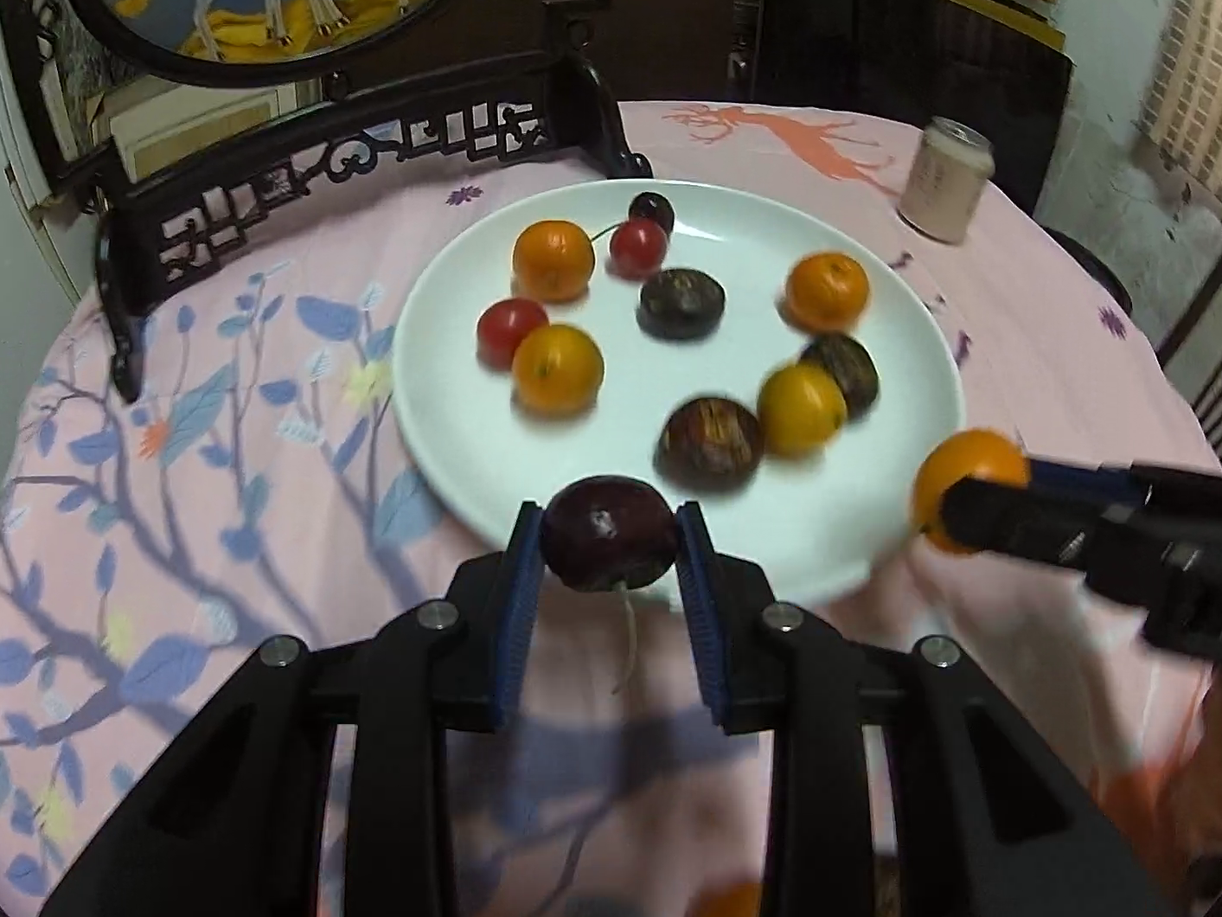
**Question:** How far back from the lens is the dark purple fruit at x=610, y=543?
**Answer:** 10.4 cm

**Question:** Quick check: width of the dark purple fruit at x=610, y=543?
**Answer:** 2.9 cm

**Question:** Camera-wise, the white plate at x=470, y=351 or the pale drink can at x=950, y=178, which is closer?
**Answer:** The white plate

